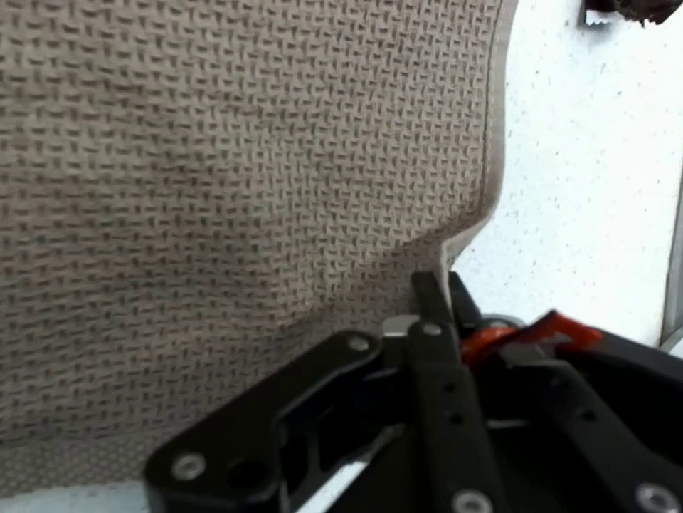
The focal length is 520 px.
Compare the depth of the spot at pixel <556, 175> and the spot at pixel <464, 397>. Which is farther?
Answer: the spot at pixel <556, 175>
